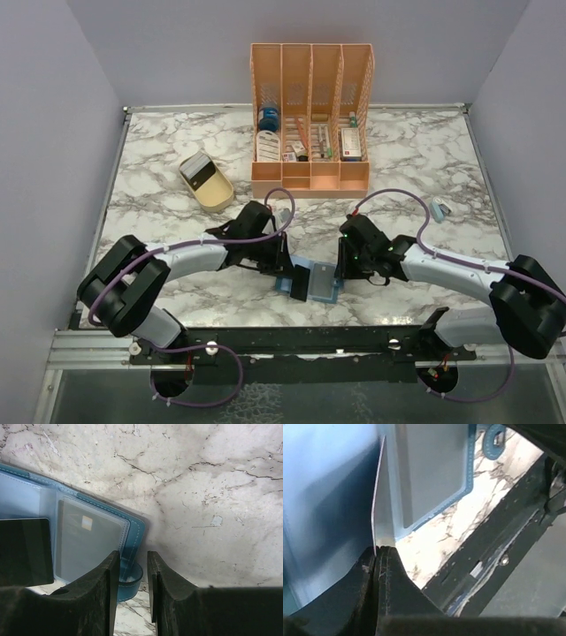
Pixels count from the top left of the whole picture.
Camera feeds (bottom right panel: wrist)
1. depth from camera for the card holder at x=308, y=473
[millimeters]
Approx. 128 millimeters
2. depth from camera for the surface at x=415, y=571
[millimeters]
Approx. 247 millimeters
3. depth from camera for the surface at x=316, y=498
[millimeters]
Approx. 136 millimeters
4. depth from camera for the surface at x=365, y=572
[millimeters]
Approx. 109 millimeters
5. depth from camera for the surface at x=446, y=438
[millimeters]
Approx. 193 millimeters
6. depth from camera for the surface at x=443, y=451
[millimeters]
Approx. 195 millimeters
